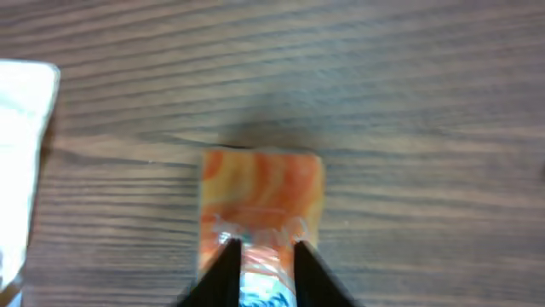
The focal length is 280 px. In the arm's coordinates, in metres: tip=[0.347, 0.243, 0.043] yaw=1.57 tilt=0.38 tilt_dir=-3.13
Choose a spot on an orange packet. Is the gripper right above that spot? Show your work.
Orange packet: pixel (261, 186)
Where the gripper would land: (270, 235)
Error right in the picture ≈ -0.004 m
Error up in the picture ≈ 0.020 m
Picture right, in the arm's axes = (cos(yaw), sin(yaw)) = (cos(1.57), sin(1.57)) = (0.001, 1.000)
Picture up, in the arm's axes = (-sin(yaw), cos(yaw)) = (-1.000, 0.001)
Move = error right · picture right + error up · picture up = -0.004 · (0.001, 1.000) + 0.020 · (-1.000, 0.001) = (-0.020, -0.004) m
Goal = tip + move = (0.347, 0.243) + (-0.020, -0.004) = (0.327, 0.239) m
Length of the move = √((-0.020)² + (-0.004)²) = 0.02040 m
Lined up (within 0.02 m)? 0.02040 ≥ 0.02, so no
